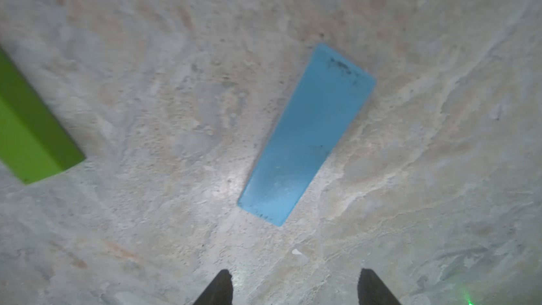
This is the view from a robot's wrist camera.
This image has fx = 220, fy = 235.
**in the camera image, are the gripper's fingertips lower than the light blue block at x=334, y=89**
Yes

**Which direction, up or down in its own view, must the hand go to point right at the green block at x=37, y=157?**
Up

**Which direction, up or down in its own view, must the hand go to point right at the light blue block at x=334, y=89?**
Up

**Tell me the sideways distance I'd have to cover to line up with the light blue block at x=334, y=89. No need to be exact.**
16 mm right

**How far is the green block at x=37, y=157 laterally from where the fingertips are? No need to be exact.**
134 mm left

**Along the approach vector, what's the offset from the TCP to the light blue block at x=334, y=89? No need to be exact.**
Approximately 33 mm

